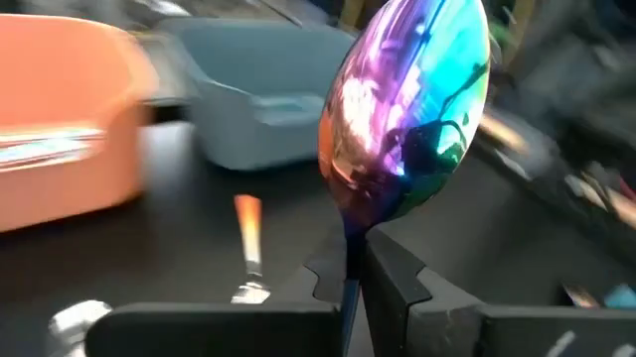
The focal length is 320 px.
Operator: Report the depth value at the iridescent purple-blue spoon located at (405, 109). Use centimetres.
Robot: 8.0 centimetres
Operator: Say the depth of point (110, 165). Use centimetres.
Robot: 26.8 centimetres
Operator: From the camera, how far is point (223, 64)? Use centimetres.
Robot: 45.0 centimetres
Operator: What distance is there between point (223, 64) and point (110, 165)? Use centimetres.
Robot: 23.9 centimetres
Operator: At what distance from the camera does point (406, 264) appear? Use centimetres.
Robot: 7.5 centimetres
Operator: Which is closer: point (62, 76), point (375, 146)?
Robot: Point (375, 146)
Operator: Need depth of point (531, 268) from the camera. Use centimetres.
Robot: 38.8 centimetres
